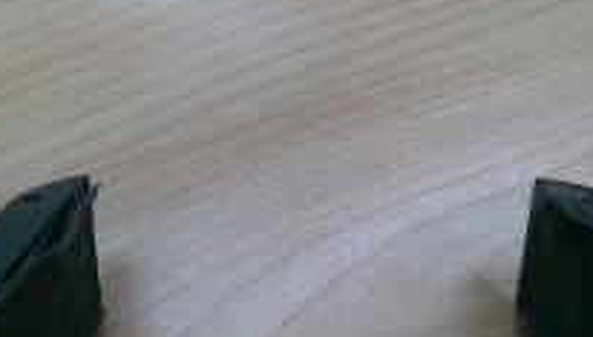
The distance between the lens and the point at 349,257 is 11.0 centimeters.
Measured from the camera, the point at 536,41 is 13.8 centimeters away.
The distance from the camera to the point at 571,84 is 13.3 centimeters.
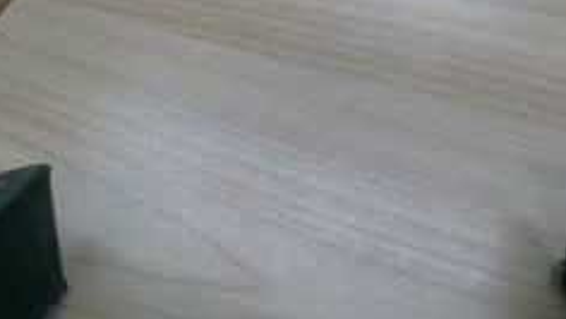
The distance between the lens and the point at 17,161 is 10.6 centimeters.
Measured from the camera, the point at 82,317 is 9.3 centimeters away.
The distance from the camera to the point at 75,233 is 10.0 centimeters.
